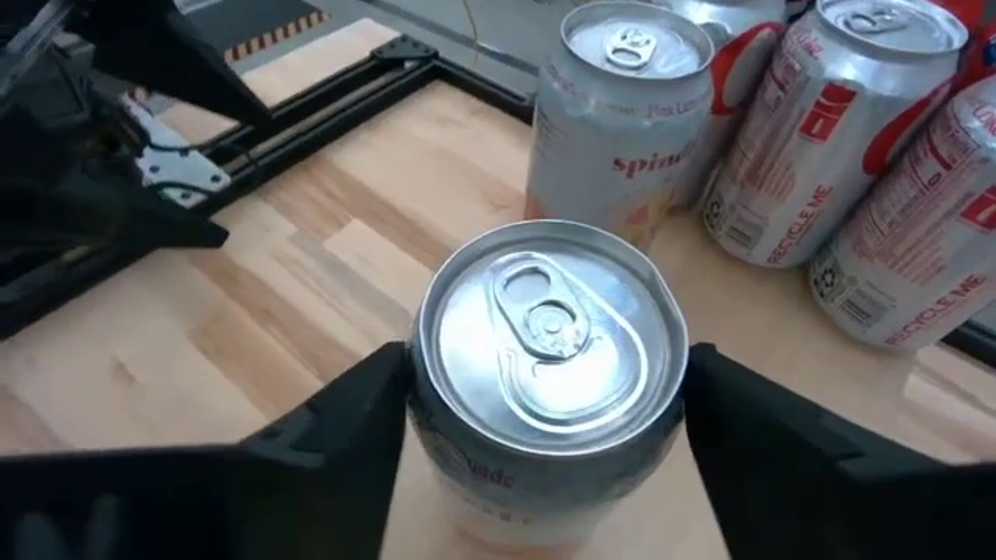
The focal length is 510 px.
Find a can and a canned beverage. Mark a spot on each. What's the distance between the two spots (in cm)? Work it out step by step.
Can: pixel (624, 87), depth ≈ 16.4 cm
Canned beverage: pixel (862, 67), depth ≈ 18.4 cm
Difference in the image plane ≈ 9.4 cm
Depth difference = 18.4 − 16.4 = 2.0 cm
Straight-line distance = √(difference in the image plane² + depth difference²) = √(9.4² + 2.0²) = 9.6 cm
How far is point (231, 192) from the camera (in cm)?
47.6
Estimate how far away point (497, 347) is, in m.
0.094
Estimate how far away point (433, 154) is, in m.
0.538
